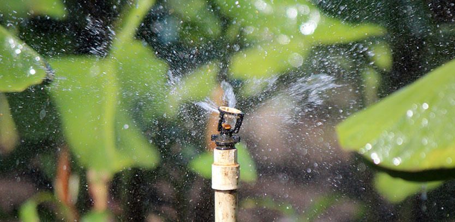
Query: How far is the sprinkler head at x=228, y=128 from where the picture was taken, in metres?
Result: Estimated at 0.776 metres.
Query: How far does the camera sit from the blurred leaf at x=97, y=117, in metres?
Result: The blurred leaf at x=97, y=117 sits about 1.015 metres away.
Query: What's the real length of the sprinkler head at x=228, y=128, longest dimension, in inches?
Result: Around 1.7 inches long.
